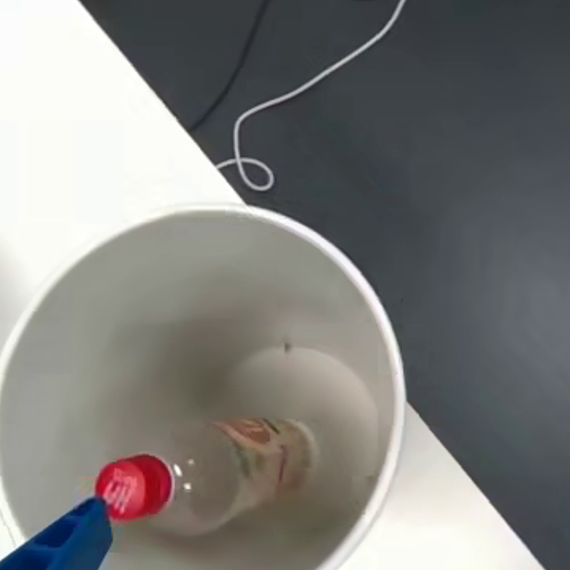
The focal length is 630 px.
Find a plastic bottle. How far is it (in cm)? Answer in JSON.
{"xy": [197, 477], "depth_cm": 31.3}
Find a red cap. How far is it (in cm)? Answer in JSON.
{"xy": [138, 485], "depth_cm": 28.0}
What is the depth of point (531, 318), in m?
1.289
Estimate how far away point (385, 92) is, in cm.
146.1
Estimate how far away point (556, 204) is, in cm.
134.5
